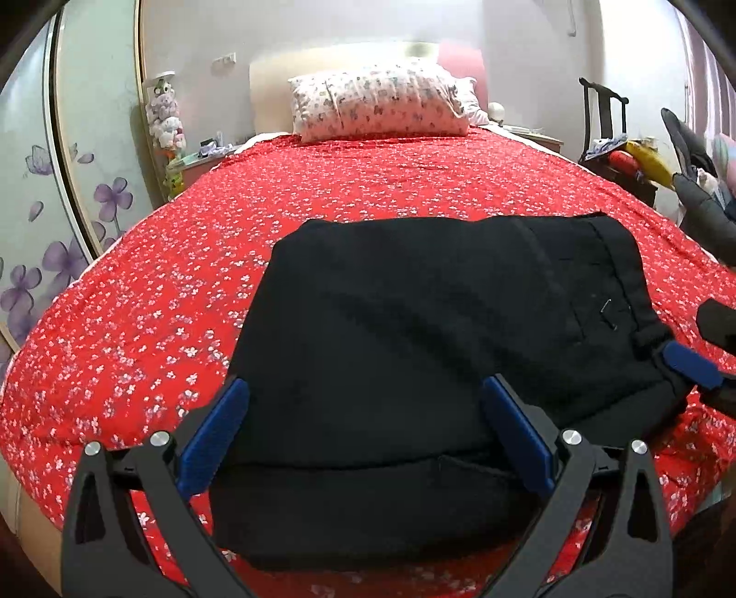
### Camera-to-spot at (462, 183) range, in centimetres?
It's 47.6 centimetres away.

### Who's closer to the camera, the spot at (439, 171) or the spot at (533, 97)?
The spot at (439, 171) sits closer.

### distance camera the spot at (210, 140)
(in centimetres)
Somewhere near 140.6 centimetres.

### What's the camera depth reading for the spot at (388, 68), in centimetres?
Maybe 86.4 centimetres.

